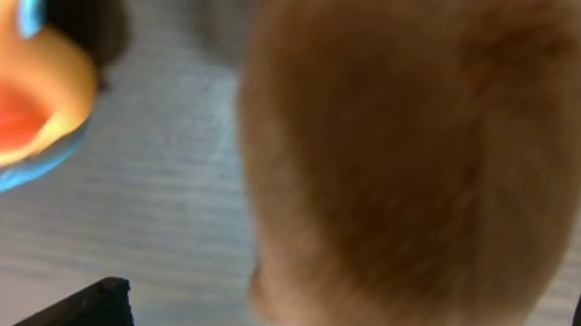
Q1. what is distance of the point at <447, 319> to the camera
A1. Around 7.4 cm.

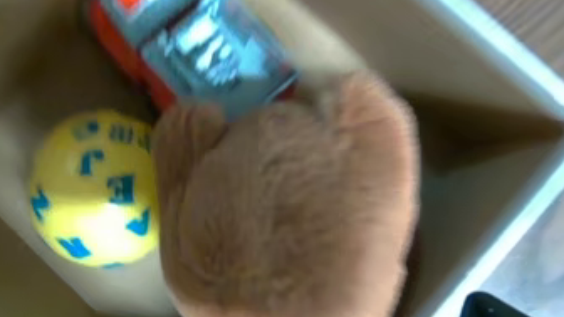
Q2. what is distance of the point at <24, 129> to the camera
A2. Around 25.8 cm.

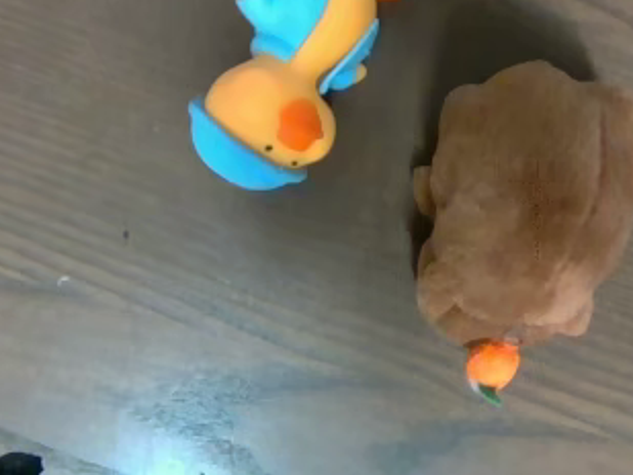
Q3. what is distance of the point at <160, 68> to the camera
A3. Around 30.2 cm.

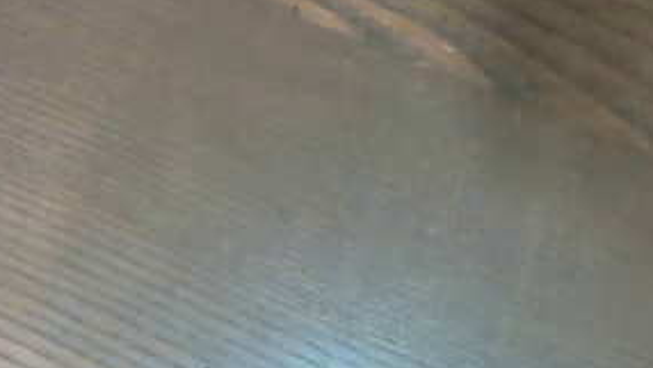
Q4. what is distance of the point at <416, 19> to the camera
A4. Around 30.9 cm.

